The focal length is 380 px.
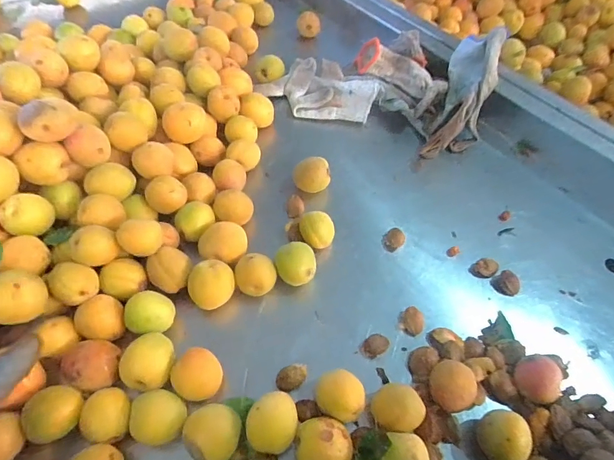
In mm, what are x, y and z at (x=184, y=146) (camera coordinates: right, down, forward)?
(-144, -98, 449)

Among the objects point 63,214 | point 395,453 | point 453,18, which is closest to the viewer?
point 395,453

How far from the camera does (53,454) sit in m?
0.322

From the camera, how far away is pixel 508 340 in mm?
351

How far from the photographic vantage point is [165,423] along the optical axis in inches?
11.33

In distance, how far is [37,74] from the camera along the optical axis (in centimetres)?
42.0

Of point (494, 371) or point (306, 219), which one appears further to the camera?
point (306, 219)

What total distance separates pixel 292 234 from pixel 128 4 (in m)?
0.657

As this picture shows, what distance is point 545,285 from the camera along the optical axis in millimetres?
403

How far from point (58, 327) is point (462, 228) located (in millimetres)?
411

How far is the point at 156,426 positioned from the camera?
28.5 centimetres

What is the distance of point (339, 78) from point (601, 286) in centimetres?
42.0

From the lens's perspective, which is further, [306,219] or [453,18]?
[453,18]

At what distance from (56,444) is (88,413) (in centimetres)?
8.2

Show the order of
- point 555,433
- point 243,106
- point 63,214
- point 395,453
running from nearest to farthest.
point 395,453
point 555,433
point 63,214
point 243,106

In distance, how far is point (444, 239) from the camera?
0.429m

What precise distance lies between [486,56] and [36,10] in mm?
760

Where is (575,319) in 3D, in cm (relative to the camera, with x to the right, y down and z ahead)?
(26.9, 9.0, 38.4)

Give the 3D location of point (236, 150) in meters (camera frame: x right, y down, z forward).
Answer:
(-0.084, -0.096, 0.457)

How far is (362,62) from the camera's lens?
0.542 m

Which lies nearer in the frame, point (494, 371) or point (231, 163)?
point (494, 371)

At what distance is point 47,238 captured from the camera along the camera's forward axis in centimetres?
37.1

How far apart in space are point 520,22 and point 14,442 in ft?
2.987
